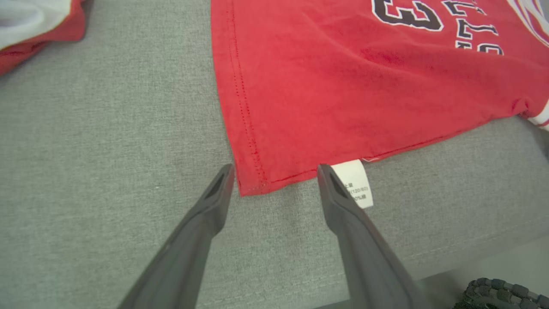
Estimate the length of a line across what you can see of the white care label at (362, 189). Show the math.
Real size ≈ 3.0 cm
Endpoints: (344, 162), (373, 205)
Apparent size = sqrt((373 - 344)^2 + (205 - 162)^2) = 52 px
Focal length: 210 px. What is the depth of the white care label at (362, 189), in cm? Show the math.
Depth = focal length * real size / apparent size = 210 * 3.0 / 52 = 12.1 cm
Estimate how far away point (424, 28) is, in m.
0.184
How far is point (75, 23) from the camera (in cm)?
13.5
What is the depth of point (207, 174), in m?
0.128
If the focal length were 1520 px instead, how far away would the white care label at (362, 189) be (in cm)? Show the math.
Depth = focal length * real size / apparent size = 1520 * 3.0 / 52 = 87.7 cm
